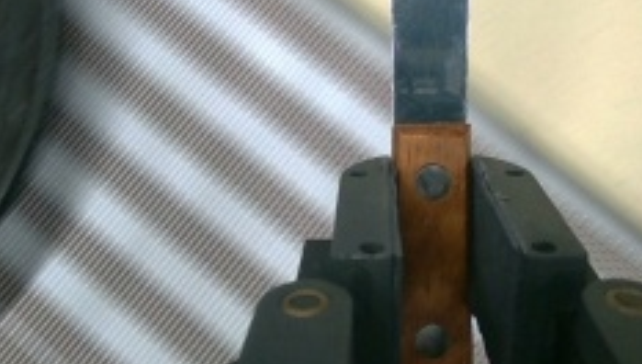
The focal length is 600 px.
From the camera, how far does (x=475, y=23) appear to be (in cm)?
17.9

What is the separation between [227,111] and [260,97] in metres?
0.011

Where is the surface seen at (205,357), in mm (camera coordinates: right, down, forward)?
(-33, 50, 177)

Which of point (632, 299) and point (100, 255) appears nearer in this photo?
point (632, 299)

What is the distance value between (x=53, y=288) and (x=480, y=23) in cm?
15.0

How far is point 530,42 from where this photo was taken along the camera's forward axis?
0.578 feet

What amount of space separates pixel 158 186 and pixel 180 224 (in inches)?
0.54

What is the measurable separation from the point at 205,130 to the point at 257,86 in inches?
0.82

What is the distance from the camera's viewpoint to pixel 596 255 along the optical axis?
166 millimetres

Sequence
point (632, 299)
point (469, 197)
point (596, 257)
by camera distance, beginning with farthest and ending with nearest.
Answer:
1. point (596, 257)
2. point (469, 197)
3. point (632, 299)

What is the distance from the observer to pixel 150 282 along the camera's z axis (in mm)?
182

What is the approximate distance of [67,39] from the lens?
7.68 inches

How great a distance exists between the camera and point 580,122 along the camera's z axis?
0.171 metres

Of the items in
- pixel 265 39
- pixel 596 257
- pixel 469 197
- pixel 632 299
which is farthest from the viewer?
pixel 265 39

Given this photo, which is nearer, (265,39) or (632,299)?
(632,299)

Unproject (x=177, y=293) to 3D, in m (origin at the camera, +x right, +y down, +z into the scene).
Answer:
(-0.041, 0.032, 0.180)

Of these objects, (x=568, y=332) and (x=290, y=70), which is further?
(x=290, y=70)

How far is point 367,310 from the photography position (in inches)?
2.83

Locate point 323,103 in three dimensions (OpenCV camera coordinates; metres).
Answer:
(0.001, -0.024, 0.184)

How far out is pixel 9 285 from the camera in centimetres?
18.6

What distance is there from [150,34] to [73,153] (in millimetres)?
43

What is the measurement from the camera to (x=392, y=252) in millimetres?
71

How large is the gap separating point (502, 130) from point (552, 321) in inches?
4.41
